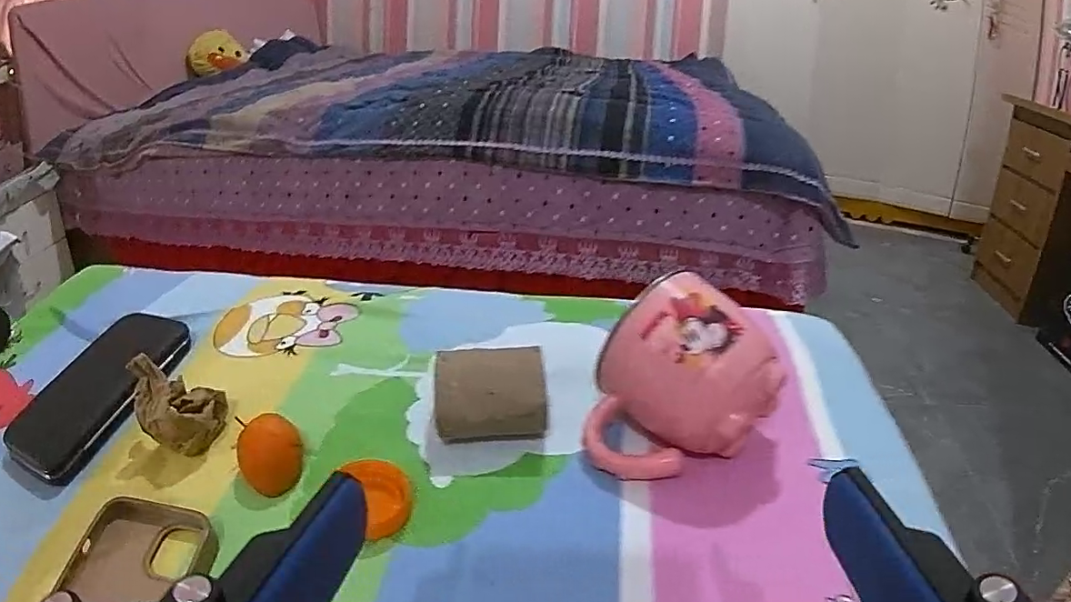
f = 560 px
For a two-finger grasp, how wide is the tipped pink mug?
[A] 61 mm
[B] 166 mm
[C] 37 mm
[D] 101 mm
[D] 101 mm
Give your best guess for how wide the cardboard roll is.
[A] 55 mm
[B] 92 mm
[A] 55 mm
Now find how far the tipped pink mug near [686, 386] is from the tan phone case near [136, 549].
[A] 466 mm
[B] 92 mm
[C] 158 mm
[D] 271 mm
[D] 271 mm
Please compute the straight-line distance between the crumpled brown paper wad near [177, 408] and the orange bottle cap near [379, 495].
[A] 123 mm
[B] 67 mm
[A] 123 mm
